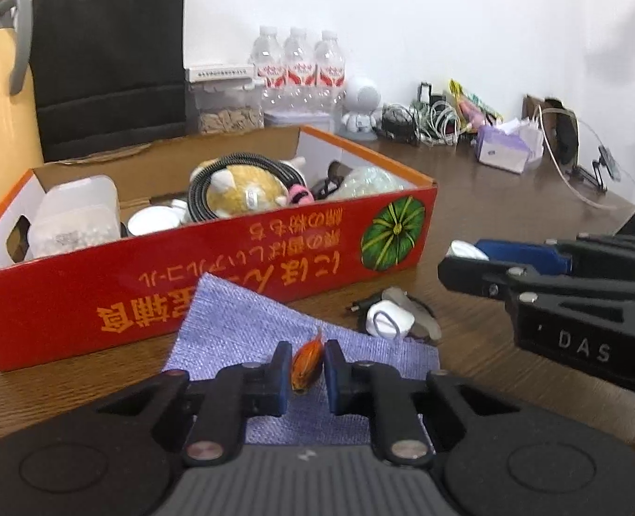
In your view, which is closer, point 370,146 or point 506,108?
point 370,146

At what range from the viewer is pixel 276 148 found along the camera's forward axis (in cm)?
40.6

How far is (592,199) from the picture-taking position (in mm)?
547

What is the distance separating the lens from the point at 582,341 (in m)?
0.086

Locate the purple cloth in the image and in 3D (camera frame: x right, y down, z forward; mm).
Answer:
(236, 339), at (-43, 44, 181)

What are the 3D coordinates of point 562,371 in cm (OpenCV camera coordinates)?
(16.4, 7.4, 18.1)

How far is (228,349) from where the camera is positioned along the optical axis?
0.178 m

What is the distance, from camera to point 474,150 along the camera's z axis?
0.685 meters

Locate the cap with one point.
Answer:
(462, 249)

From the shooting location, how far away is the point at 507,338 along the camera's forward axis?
0.209 m

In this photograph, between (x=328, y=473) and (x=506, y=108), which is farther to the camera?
(x=506, y=108)

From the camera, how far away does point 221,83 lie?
0.454 metres

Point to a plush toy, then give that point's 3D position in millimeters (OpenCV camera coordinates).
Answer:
(241, 192), at (-56, -49, 251)

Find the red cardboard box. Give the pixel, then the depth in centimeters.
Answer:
(198,255), 17.6 centimeters

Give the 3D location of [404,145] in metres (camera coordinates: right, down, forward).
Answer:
(0.183, -0.235, 0.689)

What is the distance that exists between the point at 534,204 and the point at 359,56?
0.478 m

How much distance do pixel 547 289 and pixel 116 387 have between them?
0.210 metres

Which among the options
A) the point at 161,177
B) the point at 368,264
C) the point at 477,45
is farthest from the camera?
the point at 477,45

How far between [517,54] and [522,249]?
1093 millimetres

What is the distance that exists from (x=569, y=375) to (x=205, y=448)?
0.227 m

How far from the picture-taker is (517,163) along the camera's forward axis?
59.6 cm

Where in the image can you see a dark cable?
(363, 307)
